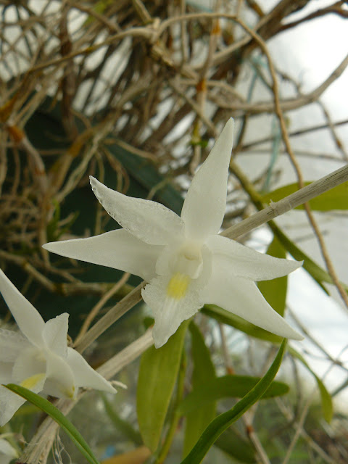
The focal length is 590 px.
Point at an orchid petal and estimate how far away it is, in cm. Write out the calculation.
Position in the image: (209, 190)
Edges: (194, 238), (230, 119)
Apparent size = sqrt((230 - 194)^2 + (238 - 119)^2) = 124 px
Actual size ≈ 2.1 cm
Depth = focal length * actual size / apparent size = 590 * 2.1 / 124 = 10.0 cm
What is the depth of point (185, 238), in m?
0.10
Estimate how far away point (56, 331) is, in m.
0.10
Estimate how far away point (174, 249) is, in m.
0.10
